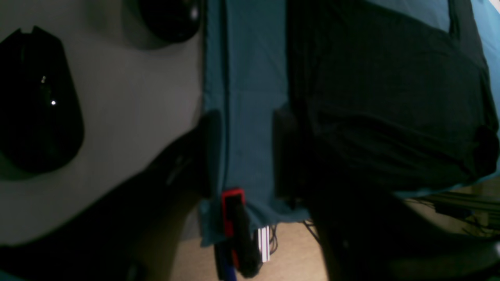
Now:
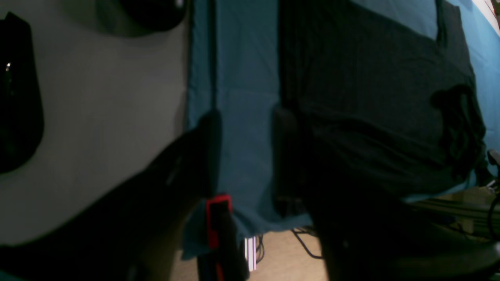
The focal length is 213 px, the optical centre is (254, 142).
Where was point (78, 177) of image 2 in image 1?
[112, 174]
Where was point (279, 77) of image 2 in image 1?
[287, 78]
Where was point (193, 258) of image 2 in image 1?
[211, 246]
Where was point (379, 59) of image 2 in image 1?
[388, 55]
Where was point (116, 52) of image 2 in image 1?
[140, 63]
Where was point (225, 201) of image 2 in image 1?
[239, 194]
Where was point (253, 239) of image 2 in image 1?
[266, 230]
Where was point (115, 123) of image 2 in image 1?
[142, 126]
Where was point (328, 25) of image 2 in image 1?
[336, 24]
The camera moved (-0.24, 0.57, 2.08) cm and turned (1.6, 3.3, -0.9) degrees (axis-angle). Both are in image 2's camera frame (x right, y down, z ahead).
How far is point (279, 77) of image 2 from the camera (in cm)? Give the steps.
In image 1: (287, 78)
Lens distortion: small
Corrected for the turn = (287, 78) rotated by (-1.6, -3.3, 0.9) degrees = (275, 85)
Shift in y = 85 - 77 = 8 px, too small to triangulate
Depth by eye ~ 28.7 cm
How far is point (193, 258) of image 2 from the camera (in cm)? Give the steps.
In image 1: (211, 246)
Lens distortion: small
Corrected for the turn = (211, 246) rotated by (-1.6, -3.3, 0.9) degrees = (196, 254)
Shift in y = 254 - 258 = -4 px, too small to triangulate
Depth by eye ~ 23.0 cm
